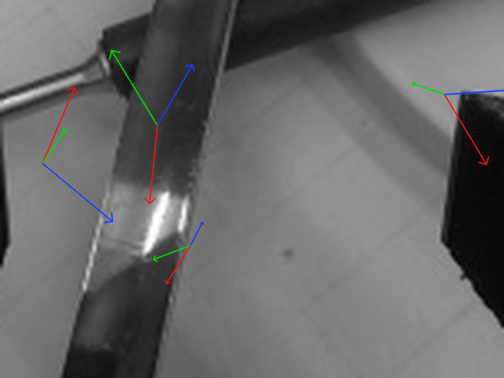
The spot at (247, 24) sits 14 centimetres from the camera.
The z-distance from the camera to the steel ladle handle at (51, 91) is 15 centimetres.
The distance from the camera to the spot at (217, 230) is 16 centimetres.
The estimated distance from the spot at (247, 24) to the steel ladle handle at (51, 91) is 4 centimetres.
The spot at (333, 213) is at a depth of 16 centimetres.
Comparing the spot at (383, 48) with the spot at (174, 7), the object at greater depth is the spot at (383, 48).
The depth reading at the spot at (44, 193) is 16 centimetres.
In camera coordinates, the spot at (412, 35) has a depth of 16 centimetres.
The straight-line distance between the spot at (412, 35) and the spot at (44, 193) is 9 centimetres.
